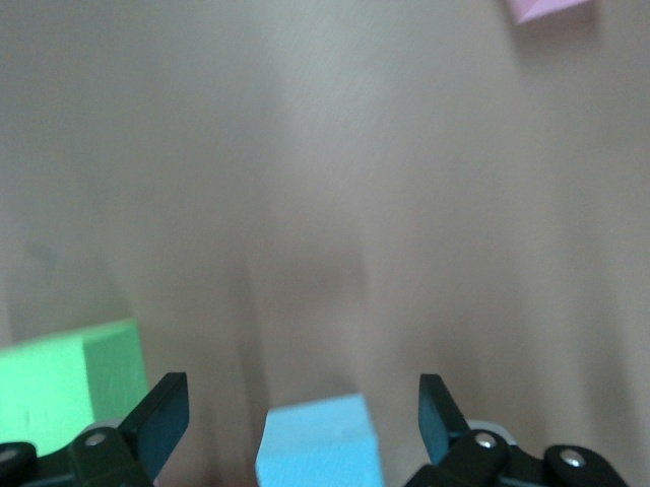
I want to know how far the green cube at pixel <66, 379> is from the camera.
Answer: 0.179m
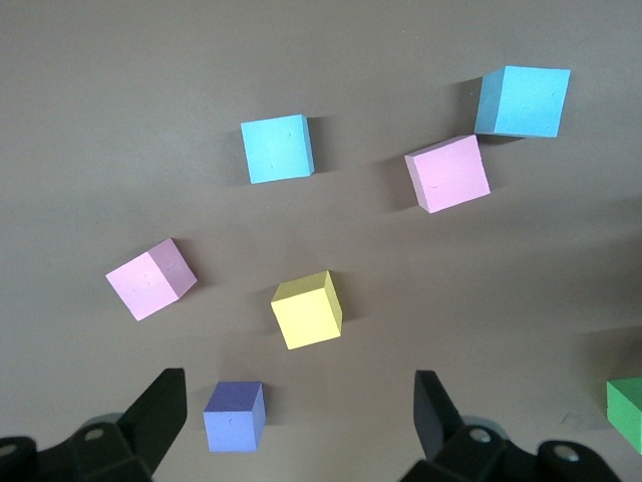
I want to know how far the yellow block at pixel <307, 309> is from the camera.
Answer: 0.424m
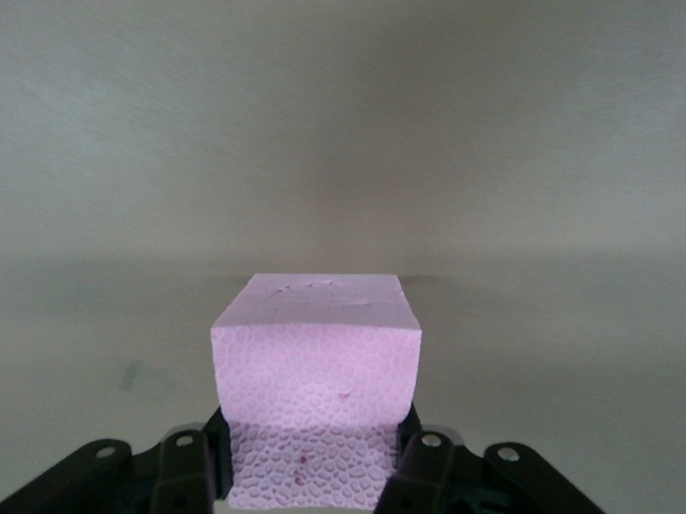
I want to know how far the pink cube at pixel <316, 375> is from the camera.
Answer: 0.122m
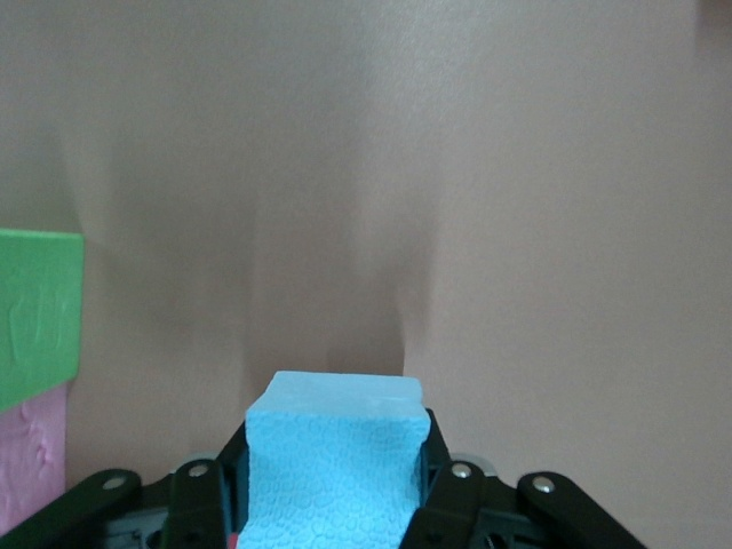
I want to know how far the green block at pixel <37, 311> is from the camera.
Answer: 0.163m
